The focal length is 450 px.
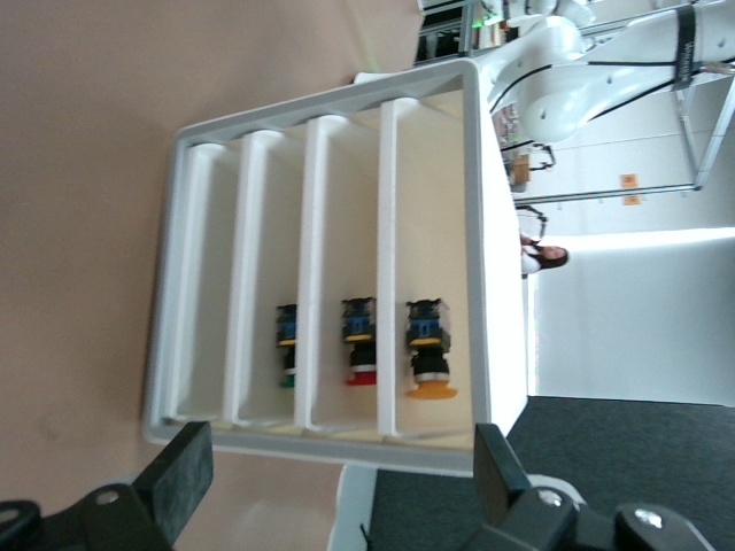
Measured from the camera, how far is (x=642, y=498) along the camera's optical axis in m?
2.206

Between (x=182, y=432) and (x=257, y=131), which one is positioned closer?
(x=182, y=432)

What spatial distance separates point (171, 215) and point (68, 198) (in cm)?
8.7

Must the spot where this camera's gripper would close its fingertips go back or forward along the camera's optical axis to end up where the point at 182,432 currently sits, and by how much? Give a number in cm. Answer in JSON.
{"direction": "back", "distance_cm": 2.4}

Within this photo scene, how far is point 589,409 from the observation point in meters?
2.487

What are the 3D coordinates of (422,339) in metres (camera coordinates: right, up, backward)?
(0.040, -0.047, -0.353)

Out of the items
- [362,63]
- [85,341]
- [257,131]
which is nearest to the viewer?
[85,341]

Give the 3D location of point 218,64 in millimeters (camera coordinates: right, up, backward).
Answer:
(-169, 239, -490)

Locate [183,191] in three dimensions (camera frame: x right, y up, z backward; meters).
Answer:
(-0.175, 0.083, -0.414)

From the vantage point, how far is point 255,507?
0.522m

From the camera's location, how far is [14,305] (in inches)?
11.64

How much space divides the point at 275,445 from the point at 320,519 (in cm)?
41.9

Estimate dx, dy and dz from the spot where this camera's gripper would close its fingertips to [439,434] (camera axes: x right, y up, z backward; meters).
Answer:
(0.057, -0.043, -0.140)

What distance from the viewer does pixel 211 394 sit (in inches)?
16.04

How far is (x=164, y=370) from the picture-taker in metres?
0.385

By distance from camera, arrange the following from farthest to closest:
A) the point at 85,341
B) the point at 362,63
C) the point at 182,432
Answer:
the point at 362,63, the point at 85,341, the point at 182,432

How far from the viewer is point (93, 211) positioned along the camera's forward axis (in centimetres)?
34.9

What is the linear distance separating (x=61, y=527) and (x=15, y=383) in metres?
0.255

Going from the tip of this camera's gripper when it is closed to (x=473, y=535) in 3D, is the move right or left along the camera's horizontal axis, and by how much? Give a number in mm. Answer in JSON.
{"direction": "right", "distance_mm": 30}

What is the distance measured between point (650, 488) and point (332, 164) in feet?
8.524

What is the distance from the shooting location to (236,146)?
1.387 feet

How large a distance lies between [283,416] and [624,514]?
33.8cm

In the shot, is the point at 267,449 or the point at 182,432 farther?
the point at 267,449

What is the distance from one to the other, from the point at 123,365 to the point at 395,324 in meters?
0.234

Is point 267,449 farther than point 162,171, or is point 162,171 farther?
point 162,171

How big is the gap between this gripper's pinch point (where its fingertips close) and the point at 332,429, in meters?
0.168

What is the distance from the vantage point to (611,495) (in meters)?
2.256
